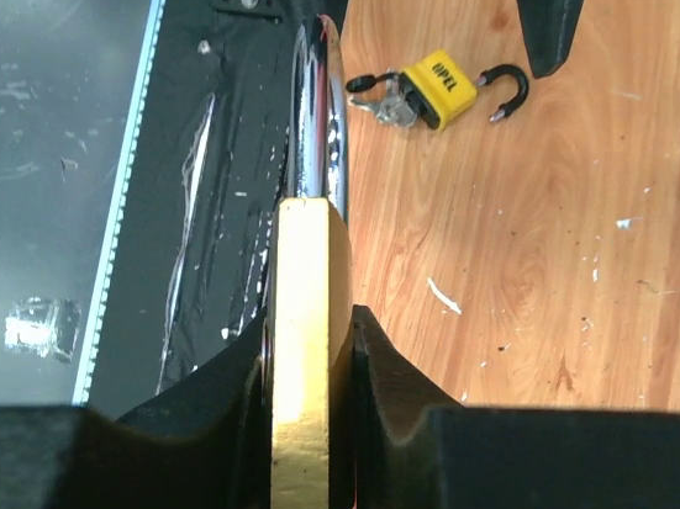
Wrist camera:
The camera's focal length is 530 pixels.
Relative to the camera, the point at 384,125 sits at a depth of 15 inches.
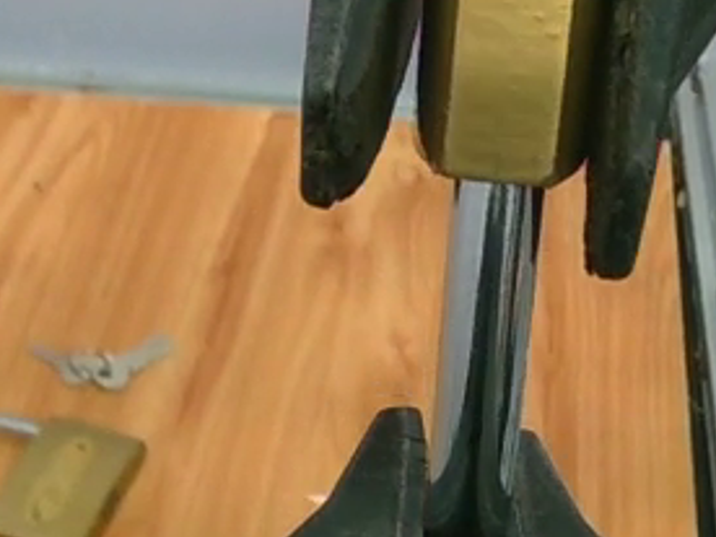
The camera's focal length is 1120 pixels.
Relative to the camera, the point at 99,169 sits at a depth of 28 inches.
